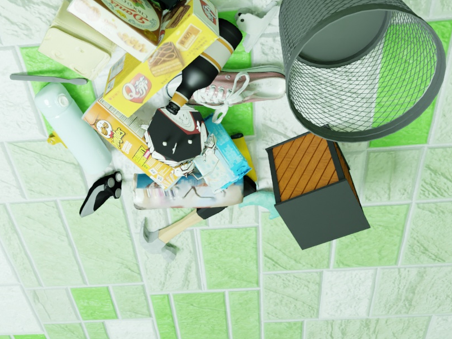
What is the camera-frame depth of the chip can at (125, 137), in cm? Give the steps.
Opposite edges: (92, 104), (179, 178)
Physical size across the view ≈ 22.1 cm
Size in pixels = sqrt((179 - 92)^2 + (178 - 104)^2) = 114 px
Focal length ≈ 520 px
Depth = focal length * physical size / size in pixels = 520 * 22.1 / 114 = 100.8 cm
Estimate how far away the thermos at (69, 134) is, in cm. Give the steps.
Opposite edges: (42, 87), (104, 171)
Physical size across the view ≈ 20.9 cm
Size in pixels = sqrt((104 - 42)^2 + (171 - 87)^2) = 104 px
Depth = focal length * physical size / size in pixels = 520 * 20.9 / 104 = 104.5 cm
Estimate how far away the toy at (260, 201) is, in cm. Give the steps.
Opposite edges: (242, 200), (279, 215)
Physical size across the view ≈ 9.1 cm
Size in pixels = sqrt((279 - 242)^2 + (215 - 200)^2) = 40 px
Depth = focal length * physical size / size in pixels = 520 * 9.1 / 40 = 118.3 cm
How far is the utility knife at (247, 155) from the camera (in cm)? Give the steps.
Opposite edges: (236, 133), (255, 181)
Physical size across the view ≈ 11.1 cm
Size in pixels = sqrt((255 - 236)^2 + (181 - 133)^2) = 52 px
Depth = focal length * physical size / size in pixels = 520 * 11.1 / 52 = 111.0 cm
